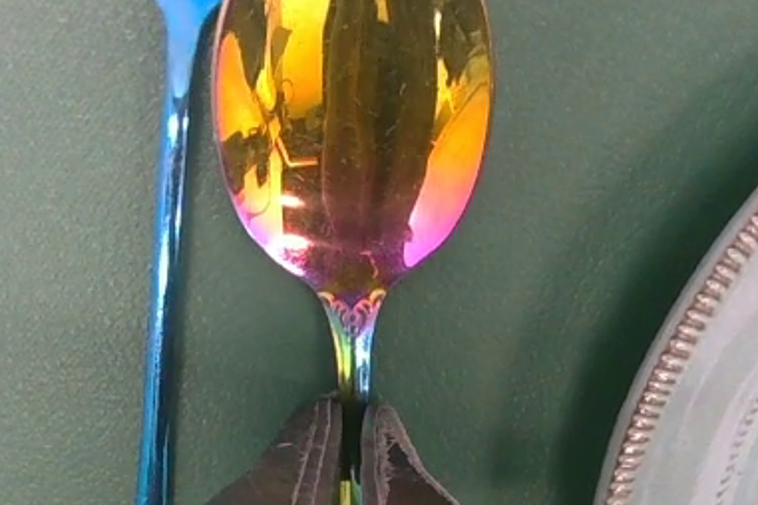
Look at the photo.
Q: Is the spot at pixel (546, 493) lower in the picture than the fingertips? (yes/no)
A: Yes.
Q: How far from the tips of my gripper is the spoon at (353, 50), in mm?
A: 69 mm.
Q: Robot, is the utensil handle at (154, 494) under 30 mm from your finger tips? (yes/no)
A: No.
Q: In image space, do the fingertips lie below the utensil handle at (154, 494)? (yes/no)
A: No.
